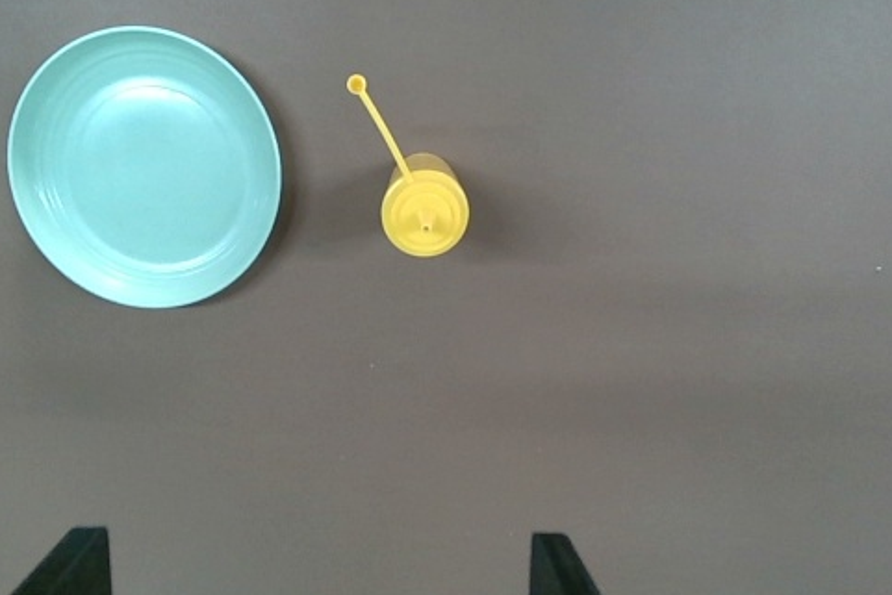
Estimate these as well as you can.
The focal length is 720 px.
Does the mint plate at x=147, y=165 stretch wider than 0.5 meters? True or false? Answer: False
Could you work out the distance between the mint plate at x=147, y=165 and the yellow bottle at x=423, y=204? Answer: Just about 0.249 meters.
